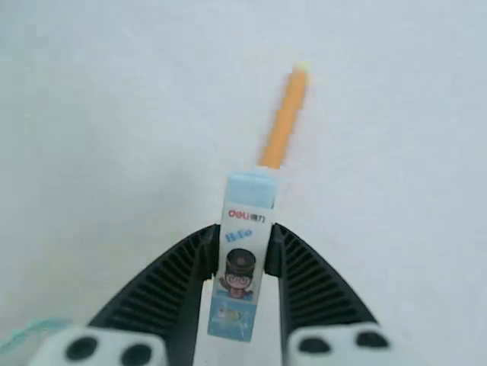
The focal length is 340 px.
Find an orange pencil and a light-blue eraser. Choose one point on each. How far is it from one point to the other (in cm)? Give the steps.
Orange pencil: at (283, 114), depth ≈ 19.3 cm
Light-blue eraser: at (241, 258), depth ≈ 13.0 cm
Offset in the image plane ≈ 7.1 cm
Depth offset = 19.3 − 13.0 = 6.3 cm
Total distance = √(offset in the image plane² + depth offset²) = √(7.1² + 6.3²) = 9.5 cm
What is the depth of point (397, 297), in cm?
20.1
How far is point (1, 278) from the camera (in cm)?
22.6
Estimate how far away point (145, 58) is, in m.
0.198
